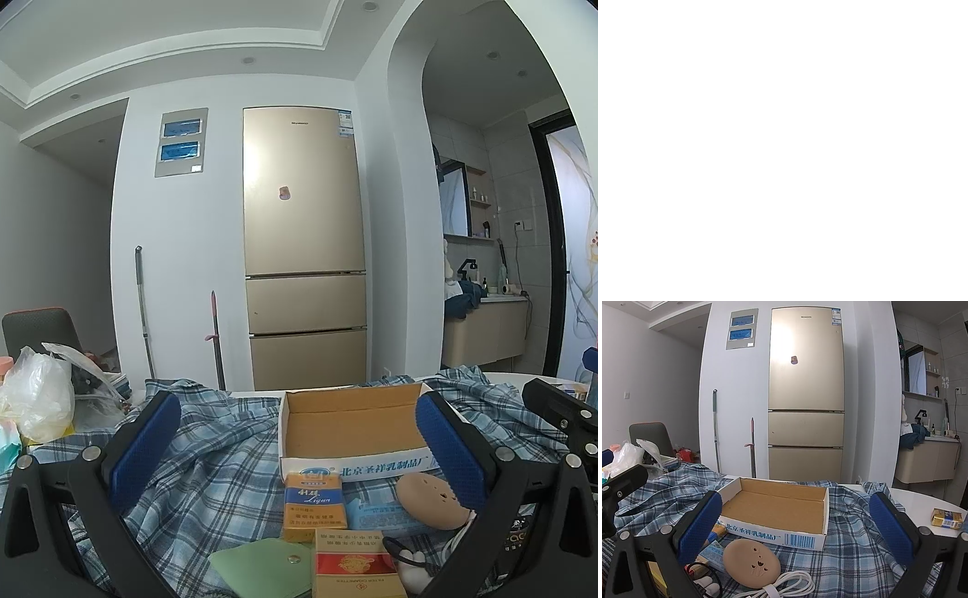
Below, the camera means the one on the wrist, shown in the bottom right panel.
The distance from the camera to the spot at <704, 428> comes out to 1.82 m.
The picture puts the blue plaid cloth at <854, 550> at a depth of 0.24 m.
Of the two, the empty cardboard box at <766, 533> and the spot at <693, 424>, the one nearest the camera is the empty cardboard box at <766, 533>.
